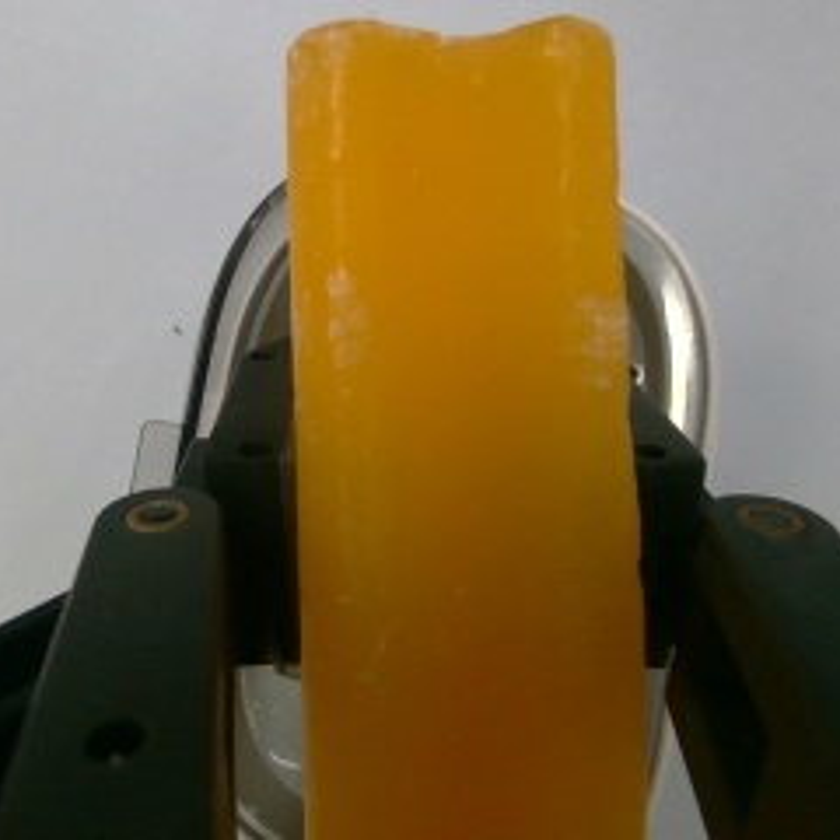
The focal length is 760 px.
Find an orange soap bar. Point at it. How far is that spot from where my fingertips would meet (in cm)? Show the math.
Where the fingertips would meet: at (404, 387), depth ≈ 10.8 cm
Orange soap bar: at (470, 603), depth ≈ 7.5 cm
Ahead = object depth - fingertip depth = 7.5 - 10.8 = -3.3 cm
Right of the fingertips ≈ 0.5 cm
Down from the fingertips ≈ 2.3 cm
Distance = √(ahead² + right² + down²) = √((-3.3)² + 0.5² + 2.3²) = 4.1 cm
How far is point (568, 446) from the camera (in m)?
0.077
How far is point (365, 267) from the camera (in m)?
0.077
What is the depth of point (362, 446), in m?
0.076
